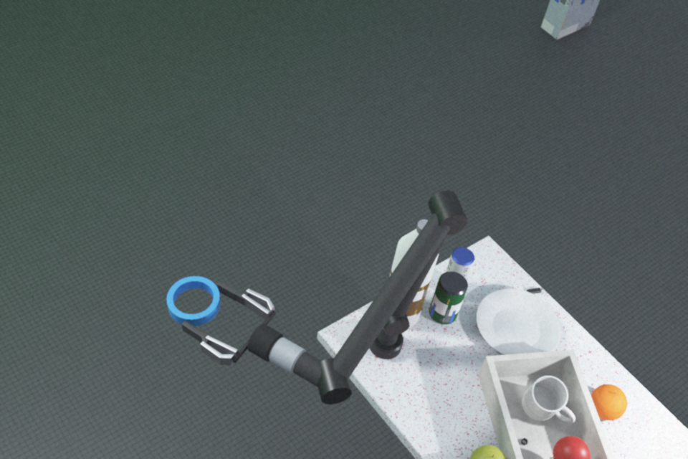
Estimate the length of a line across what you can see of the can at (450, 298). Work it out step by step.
Actual size ~ 6.3 cm
Endpoints: (434, 293), (461, 302)
Size in pixels = sqrt((461 - 434)**2 + (302 - 293)**2) = 28 px
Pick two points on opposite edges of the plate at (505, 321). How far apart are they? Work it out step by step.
Actual size ~ 19.1 cm
Endpoints: (477, 324), (557, 318)
Size in pixels = sqrt((557 - 477)**2 + (324 - 318)**2) = 80 px
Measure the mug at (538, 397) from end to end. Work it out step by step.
Actual size ~ 9.1 cm
Endpoints: (522, 396), (567, 400)
Size in pixels = sqrt((567 - 522)**2 + (400 - 396)**2) = 45 px
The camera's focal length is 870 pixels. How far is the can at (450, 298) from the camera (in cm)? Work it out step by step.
Distance from the camera = focal length * actual size / size in pixels = 870 * 6.3 / 28 = 195.8 cm
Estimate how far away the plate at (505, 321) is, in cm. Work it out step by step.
Distance from the camera = focal length * actual size / size in pixels = 870 * 19.1 / 80 = 207.7 cm
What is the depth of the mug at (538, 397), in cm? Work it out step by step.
Distance from the camera = focal length * actual size / size in pixels = 870 * 9.1 / 45 = 175.9 cm
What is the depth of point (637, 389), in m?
1.932
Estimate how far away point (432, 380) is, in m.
1.888
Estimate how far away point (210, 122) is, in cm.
329.1
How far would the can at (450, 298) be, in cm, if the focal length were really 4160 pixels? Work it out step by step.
Distance from the camera = focal length * actual size / size in pixels = 4160 * 6.3 / 28 = 936.0 cm
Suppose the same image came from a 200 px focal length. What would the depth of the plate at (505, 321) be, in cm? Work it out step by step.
Distance from the camera = focal length * actual size / size in pixels = 200 * 19.1 / 80 = 47.8 cm
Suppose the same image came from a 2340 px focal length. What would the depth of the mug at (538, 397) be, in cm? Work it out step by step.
Distance from the camera = focal length * actual size / size in pixels = 2340 * 9.1 / 45 = 473.2 cm
